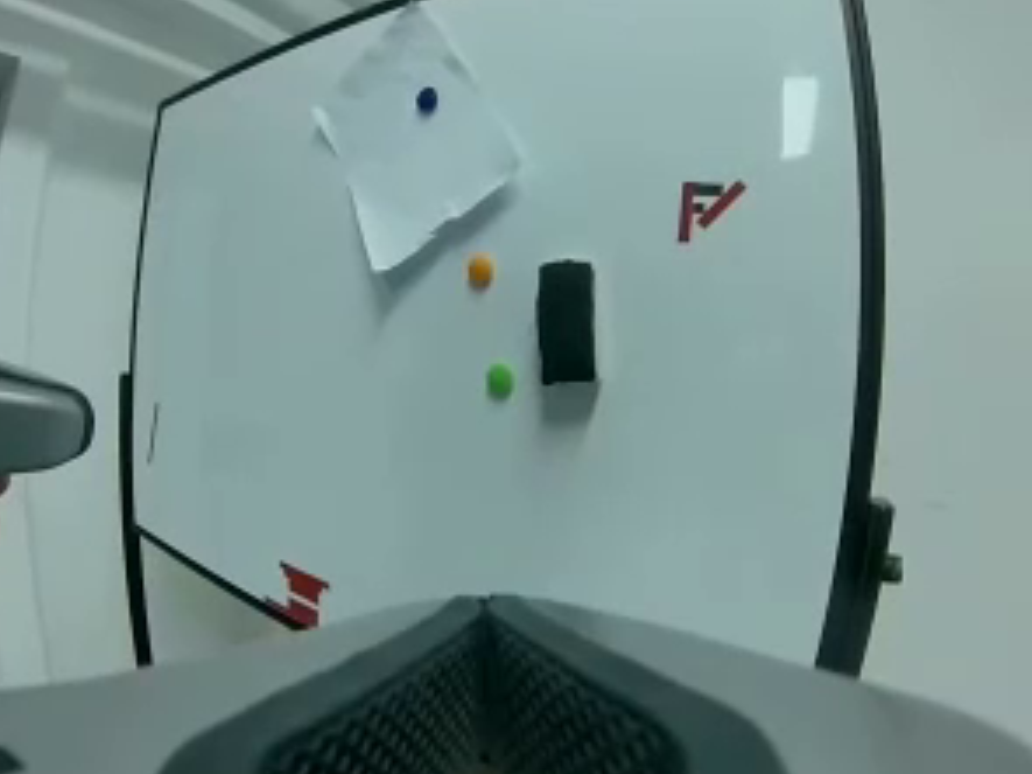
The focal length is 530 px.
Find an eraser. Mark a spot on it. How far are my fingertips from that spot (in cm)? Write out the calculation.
Where the fingertips would meet: pixel (450, 577), depth ~ 10.7 cm
Eraser: pixel (568, 327), depth ~ 47.9 cm
Forward = object depth - fingertip depth = 47.9 - 10.7 = 37.2 cm
Right of the fingertips ~ 8.5 cm
Down from the fingertips ~ -5.5 cm
Straight-line distance = sqrt(forward**2 + right**2 + down**2) = sqrt(37.2**2 + 8.5**2 + (-5.5)**2) = 38.6 cm
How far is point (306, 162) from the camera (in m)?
0.722
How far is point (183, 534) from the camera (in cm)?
85.6
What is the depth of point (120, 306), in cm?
109.9
